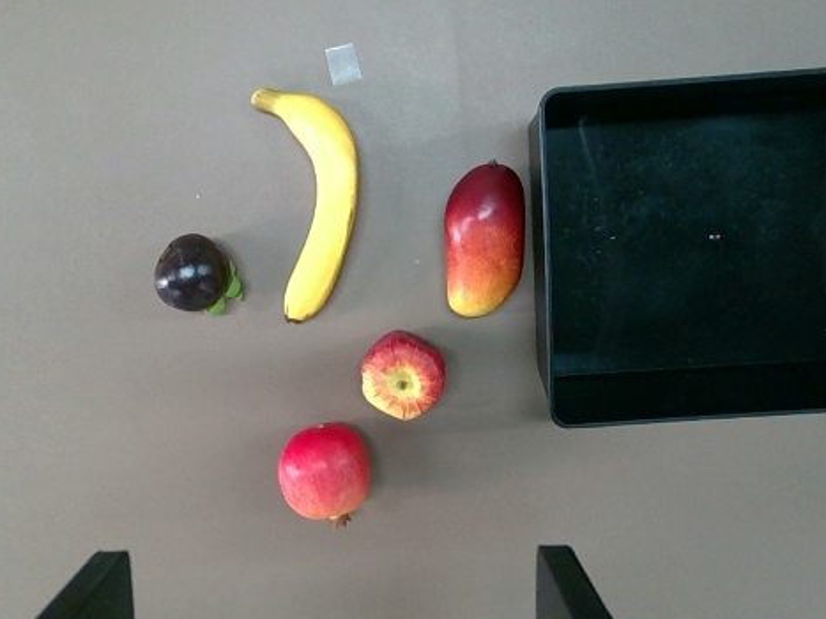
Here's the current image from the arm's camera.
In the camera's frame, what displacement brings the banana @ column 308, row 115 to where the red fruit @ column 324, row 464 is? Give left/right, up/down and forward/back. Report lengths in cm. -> 1.1 right, 27.7 down and 2.0 forward
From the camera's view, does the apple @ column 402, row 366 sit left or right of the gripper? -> right
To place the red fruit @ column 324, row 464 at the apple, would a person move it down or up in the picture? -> up
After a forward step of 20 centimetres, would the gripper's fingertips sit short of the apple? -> yes
